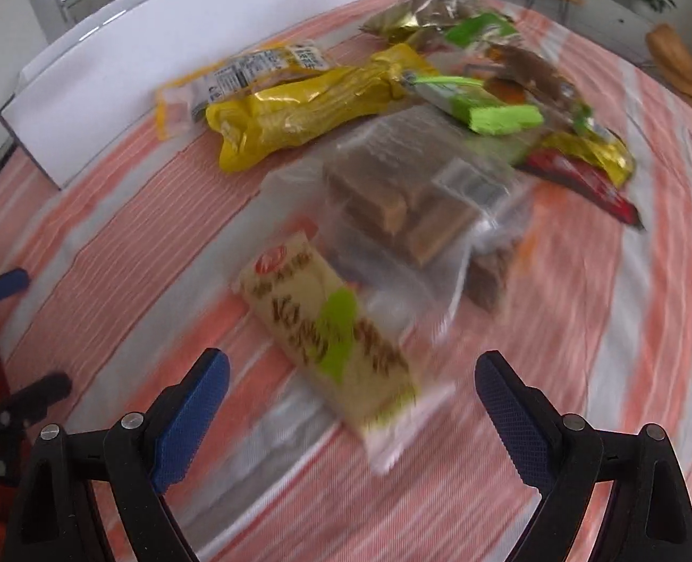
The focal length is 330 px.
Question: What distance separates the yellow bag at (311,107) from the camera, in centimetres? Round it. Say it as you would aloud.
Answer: Seventeen centimetres

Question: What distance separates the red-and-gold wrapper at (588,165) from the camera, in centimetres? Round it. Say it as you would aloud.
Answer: Eleven centimetres

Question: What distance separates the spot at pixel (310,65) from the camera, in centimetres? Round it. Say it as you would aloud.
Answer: Nineteen centimetres

